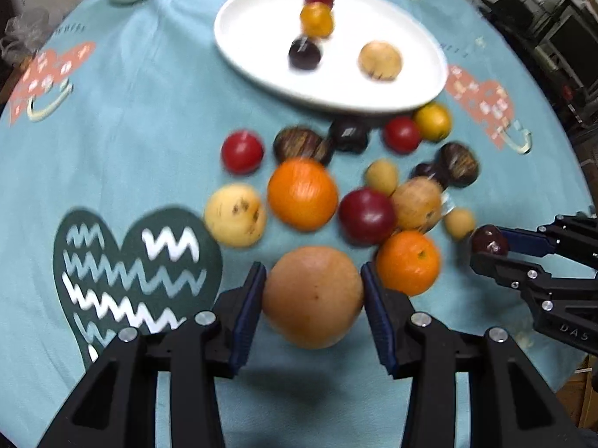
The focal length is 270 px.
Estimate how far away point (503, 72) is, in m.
0.338
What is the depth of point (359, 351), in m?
0.153
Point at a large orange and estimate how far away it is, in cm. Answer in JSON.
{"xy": [303, 195], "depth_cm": 15.2}
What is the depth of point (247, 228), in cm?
14.9
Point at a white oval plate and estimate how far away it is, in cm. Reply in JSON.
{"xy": [257, 24], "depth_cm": 25.2}
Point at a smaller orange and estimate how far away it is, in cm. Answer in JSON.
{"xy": [315, 16], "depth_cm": 23.6}
